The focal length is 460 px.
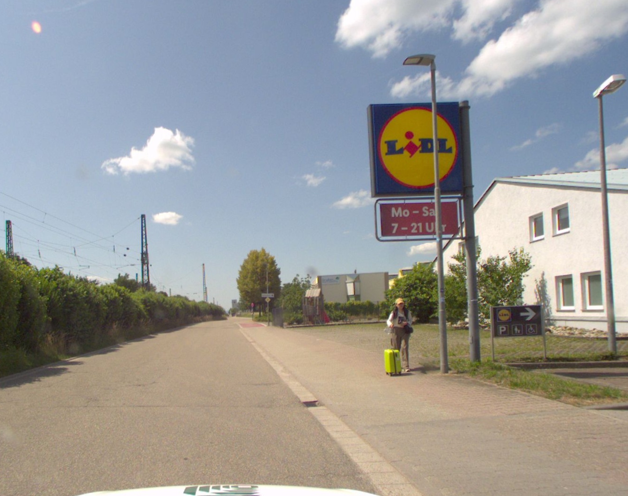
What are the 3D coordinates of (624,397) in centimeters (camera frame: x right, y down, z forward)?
(408, 206, 706)

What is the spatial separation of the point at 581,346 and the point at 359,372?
626cm

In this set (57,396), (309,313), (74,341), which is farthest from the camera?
(309,313)

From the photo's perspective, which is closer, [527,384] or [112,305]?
[527,384]

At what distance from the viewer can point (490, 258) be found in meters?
26.6

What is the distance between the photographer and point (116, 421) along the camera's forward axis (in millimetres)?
5688

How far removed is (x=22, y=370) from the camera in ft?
34.9

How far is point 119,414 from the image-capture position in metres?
6.11

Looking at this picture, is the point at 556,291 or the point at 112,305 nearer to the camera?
the point at 556,291

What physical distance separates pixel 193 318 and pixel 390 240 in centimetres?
7003

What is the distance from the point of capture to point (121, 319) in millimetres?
26461

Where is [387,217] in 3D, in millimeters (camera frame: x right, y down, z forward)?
(1424, -601, 10585)

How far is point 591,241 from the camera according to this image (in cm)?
1904

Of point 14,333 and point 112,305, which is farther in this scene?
point 112,305

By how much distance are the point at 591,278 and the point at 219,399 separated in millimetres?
18848

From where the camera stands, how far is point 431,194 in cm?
1080

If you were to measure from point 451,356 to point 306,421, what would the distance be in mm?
7063

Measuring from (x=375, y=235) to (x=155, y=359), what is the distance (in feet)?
26.8

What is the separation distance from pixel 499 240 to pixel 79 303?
67.5 feet

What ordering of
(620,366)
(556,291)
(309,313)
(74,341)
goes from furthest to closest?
(309,313) > (556,291) > (74,341) > (620,366)

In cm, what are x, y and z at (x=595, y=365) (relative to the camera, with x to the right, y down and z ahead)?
(592, 263, 1130)

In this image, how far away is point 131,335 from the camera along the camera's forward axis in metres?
26.2

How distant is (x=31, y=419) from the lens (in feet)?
18.5
